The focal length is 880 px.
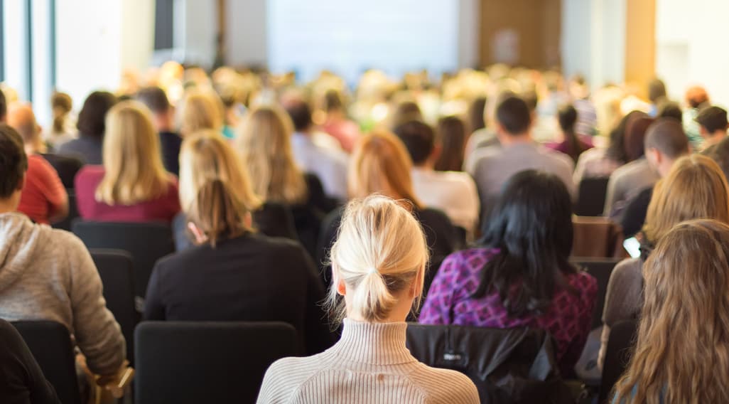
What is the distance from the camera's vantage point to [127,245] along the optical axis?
13.6 feet

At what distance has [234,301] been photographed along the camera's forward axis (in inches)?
117

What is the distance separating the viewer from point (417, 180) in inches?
193

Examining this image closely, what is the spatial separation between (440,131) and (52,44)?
5.96 meters

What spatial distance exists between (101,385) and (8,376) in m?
0.89

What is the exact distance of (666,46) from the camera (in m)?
9.49

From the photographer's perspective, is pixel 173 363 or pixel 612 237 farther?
pixel 612 237

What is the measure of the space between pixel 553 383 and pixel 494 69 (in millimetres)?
16637

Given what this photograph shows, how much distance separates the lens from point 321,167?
6492mm

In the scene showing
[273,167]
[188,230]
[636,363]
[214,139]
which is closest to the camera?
[636,363]

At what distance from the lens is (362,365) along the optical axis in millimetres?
1779

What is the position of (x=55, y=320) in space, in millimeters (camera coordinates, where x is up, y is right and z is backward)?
(-345, -903, -2566)

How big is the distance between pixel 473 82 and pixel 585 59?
18.9 ft

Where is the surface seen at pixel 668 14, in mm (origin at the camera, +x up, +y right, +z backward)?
(1916, 3116, -9000)

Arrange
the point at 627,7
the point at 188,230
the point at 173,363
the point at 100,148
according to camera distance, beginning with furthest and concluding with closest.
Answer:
the point at 627,7
the point at 100,148
the point at 188,230
the point at 173,363

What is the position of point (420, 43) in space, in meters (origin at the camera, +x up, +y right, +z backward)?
(3.89, 1.38, -21.53)

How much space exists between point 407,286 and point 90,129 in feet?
15.4

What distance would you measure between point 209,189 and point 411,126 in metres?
2.23

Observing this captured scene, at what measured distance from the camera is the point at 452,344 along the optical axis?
2.42 meters

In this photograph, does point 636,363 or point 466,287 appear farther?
point 466,287

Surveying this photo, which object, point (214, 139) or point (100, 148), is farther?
point (100, 148)

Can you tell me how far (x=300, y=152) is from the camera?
6.51 metres

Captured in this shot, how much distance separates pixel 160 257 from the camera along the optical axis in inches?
164
